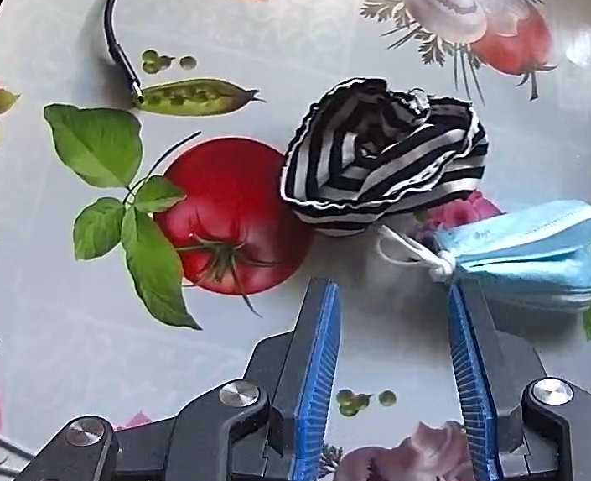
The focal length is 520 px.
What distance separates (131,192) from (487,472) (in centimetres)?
18.1

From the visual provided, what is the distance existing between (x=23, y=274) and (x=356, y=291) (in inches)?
5.67

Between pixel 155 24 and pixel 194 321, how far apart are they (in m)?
0.14

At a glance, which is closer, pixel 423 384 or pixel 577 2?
pixel 423 384

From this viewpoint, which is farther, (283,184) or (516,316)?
(516,316)

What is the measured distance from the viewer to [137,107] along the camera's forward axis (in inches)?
8.56

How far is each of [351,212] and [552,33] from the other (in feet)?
0.61

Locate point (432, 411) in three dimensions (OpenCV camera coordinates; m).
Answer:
(0.058, 0.078, 0.217)

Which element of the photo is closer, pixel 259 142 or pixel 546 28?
pixel 259 142

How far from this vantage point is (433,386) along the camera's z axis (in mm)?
219

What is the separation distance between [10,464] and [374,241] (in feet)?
0.63

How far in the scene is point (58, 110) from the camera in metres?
0.21

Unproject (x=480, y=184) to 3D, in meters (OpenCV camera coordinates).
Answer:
(0.091, -0.027, 0.240)

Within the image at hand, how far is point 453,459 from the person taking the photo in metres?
0.21

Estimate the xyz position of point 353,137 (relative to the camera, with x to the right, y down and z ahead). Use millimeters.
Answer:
(23, -41, 203)

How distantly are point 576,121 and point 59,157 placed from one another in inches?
10.72

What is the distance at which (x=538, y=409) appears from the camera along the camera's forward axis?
7.4 centimetres

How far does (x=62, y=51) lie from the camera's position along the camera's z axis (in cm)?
21.0

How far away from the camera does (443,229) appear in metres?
0.23

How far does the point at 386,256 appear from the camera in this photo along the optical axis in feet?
0.74

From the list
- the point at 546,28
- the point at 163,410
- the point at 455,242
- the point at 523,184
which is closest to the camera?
the point at 163,410

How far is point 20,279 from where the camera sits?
0.20 m

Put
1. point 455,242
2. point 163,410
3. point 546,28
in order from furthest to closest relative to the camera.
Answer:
point 546,28, point 455,242, point 163,410
